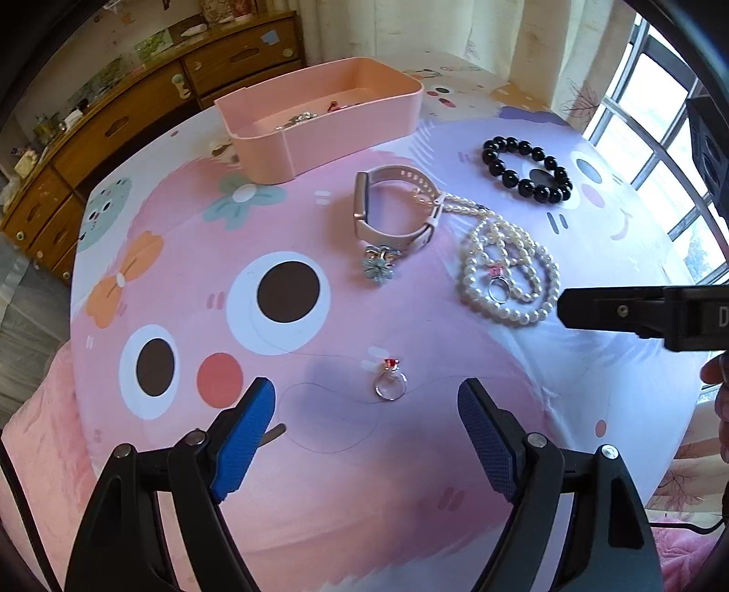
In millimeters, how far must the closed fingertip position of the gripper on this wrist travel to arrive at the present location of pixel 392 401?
26

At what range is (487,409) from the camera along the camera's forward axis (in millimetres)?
87

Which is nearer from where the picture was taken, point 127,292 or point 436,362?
point 436,362

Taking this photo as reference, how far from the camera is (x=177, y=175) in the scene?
0.223 metres

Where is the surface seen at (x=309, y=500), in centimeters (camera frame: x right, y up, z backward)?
(-2.9, -10.4, -12.5)

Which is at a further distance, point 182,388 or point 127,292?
point 127,292

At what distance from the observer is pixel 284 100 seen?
238mm

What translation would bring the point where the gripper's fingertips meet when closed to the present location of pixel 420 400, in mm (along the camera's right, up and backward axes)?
(31, -14, -13)

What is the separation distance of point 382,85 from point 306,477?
35.7cm

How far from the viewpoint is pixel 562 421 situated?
133 mm

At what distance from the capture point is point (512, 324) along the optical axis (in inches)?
6.16

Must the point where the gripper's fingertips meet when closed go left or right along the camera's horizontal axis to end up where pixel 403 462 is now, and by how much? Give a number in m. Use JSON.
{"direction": "right", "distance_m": 0.022}

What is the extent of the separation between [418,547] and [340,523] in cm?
4.7

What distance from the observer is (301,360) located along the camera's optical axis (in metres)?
0.153

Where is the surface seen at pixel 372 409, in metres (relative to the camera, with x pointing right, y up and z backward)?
(0.005, -0.053, -0.143)

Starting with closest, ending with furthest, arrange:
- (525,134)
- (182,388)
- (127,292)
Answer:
(182,388) → (127,292) → (525,134)

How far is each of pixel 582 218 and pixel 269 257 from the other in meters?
0.267

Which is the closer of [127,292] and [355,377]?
[355,377]

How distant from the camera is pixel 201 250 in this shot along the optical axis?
0.185 meters

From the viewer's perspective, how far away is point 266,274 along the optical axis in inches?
6.85

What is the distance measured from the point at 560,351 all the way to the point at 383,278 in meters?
0.126

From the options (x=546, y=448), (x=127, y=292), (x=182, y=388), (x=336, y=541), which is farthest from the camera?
(x=127, y=292)

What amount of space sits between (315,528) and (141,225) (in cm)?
29.0

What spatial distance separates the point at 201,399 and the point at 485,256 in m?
0.201

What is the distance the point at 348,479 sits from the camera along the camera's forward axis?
12.9 cm

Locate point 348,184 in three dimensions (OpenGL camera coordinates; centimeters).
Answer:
(-1.1, 9.6, -20.0)

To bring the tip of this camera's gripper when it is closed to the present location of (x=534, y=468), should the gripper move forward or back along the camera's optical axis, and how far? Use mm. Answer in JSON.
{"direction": "back", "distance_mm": 74}
